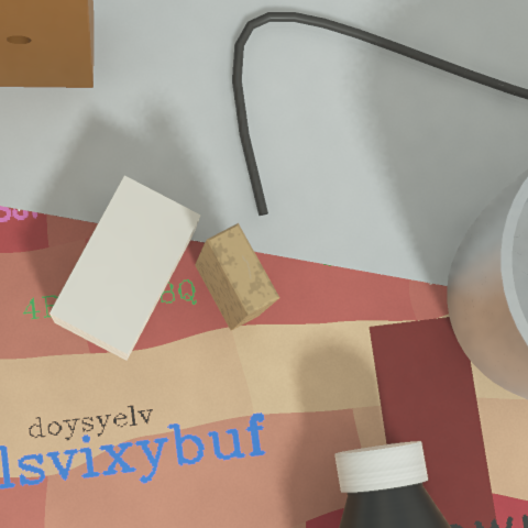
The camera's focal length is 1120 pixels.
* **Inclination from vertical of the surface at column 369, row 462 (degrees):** 63 degrees
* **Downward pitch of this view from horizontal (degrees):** 78 degrees
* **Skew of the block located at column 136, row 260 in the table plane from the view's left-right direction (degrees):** 63 degrees
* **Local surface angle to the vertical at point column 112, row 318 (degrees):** 90 degrees
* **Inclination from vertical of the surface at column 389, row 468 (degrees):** 88 degrees
